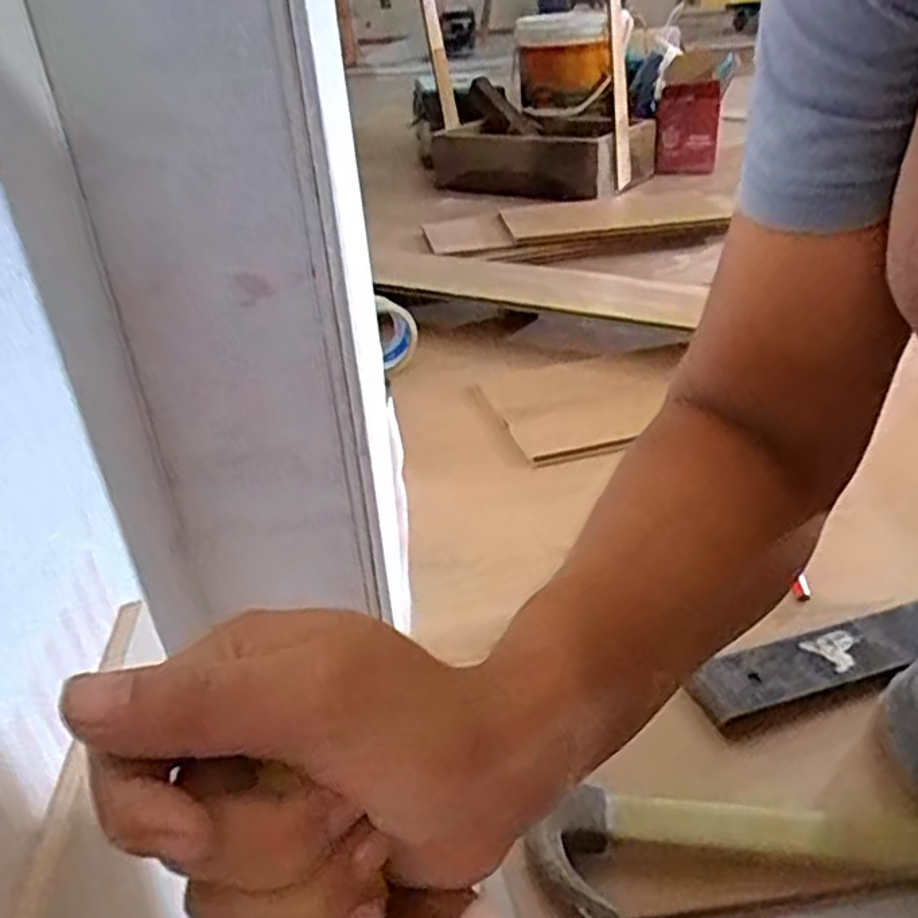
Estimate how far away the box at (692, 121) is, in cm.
170.5
